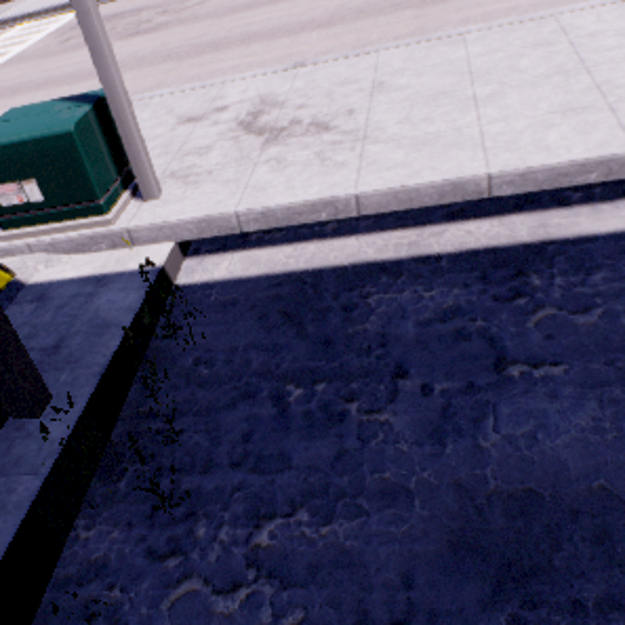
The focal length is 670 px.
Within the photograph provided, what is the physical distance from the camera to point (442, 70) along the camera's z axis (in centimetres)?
952

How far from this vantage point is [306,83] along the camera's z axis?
1045 cm

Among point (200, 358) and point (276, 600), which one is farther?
point (200, 358)

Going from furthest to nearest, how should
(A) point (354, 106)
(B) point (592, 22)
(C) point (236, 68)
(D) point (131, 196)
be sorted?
(C) point (236, 68) > (B) point (592, 22) > (A) point (354, 106) > (D) point (131, 196)

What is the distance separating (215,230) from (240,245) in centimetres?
40

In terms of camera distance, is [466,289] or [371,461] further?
[466,289]

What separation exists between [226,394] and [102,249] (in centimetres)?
288

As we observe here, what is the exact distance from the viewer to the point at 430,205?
685 cm

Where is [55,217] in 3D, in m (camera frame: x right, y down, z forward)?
(-2.91, -1.03, 7.61)

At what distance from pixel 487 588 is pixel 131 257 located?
5055 millimetres

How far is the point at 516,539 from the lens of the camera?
13.2 ft

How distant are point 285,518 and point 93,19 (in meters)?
5.23

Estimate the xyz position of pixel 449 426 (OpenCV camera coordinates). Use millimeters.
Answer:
(976, 843, 4866)

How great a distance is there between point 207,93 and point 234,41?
188 inches

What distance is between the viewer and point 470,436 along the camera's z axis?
4752mm

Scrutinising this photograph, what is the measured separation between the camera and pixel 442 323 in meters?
5.81

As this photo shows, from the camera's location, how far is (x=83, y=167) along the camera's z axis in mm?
7235

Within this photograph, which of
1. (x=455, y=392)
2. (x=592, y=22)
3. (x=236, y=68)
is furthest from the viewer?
(x=236, y=68)

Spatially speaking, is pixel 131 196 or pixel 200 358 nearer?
pixel 200 358

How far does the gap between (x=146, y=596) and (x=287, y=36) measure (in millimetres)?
12735

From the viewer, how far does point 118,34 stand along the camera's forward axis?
1953cm

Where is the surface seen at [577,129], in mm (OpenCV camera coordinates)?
(2552, -1724, 7022)

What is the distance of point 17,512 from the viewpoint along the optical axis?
14.1 ft
